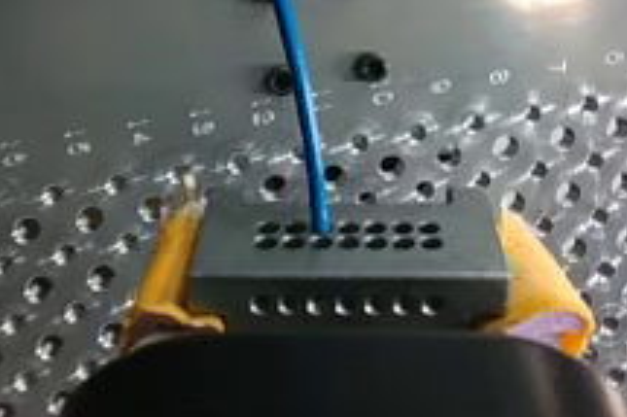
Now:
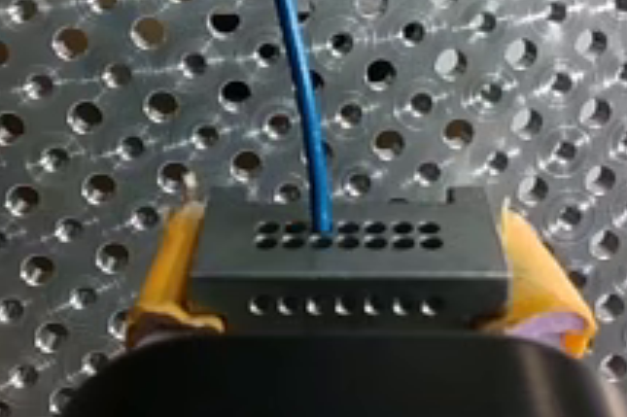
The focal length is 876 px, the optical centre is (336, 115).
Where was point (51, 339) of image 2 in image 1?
out of view
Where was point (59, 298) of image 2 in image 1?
out of view
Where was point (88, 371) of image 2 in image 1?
out of view
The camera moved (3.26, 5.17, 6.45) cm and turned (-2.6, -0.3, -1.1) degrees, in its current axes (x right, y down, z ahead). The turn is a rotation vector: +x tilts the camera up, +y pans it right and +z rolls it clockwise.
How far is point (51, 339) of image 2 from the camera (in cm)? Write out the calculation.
In image 1: out of view, so can't triangulate
Depth ≈ 24.7 cm
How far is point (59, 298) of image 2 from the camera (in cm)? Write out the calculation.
In image 1: out of view, so can't triangulate
Depth ≈ 24.2 cm
